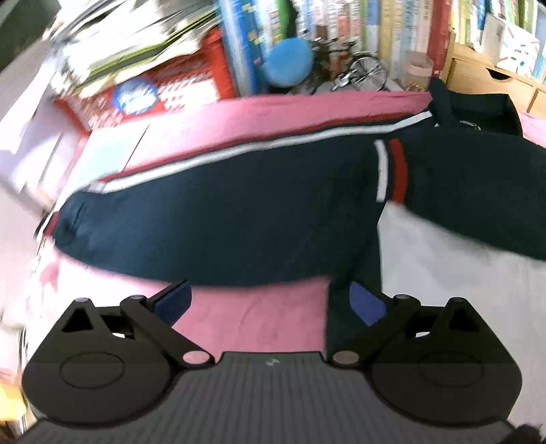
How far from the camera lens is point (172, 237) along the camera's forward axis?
251 millimetres

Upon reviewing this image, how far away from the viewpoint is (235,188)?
26.8cm

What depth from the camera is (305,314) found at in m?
0.196

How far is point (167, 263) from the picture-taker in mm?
236

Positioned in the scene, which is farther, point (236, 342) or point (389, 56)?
point (389, 56)

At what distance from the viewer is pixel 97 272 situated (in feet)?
0.794

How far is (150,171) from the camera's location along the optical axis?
0.306 meters

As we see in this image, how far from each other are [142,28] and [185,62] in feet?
0.318

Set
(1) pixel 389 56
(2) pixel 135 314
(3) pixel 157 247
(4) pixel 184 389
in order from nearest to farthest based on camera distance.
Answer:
(4) pixel 184 389 < (2) pixel 135 314 < (3) pixel 157 247 < (1) pixel 389 56

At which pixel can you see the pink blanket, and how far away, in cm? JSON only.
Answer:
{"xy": [259, 321], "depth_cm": 19.9}

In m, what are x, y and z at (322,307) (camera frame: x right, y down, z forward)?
(0.037, 0.072, 0.196)

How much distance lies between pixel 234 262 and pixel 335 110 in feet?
0.759

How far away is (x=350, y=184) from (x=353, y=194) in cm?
1.2

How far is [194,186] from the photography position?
279 millimetres

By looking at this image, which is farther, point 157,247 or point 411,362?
point 157,247

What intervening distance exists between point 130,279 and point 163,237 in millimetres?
59

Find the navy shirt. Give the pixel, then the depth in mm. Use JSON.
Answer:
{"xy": [218, 218], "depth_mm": 253}

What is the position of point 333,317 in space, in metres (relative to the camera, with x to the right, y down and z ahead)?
(0.045, 0.078, 0.189)

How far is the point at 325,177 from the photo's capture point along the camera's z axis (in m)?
0.251
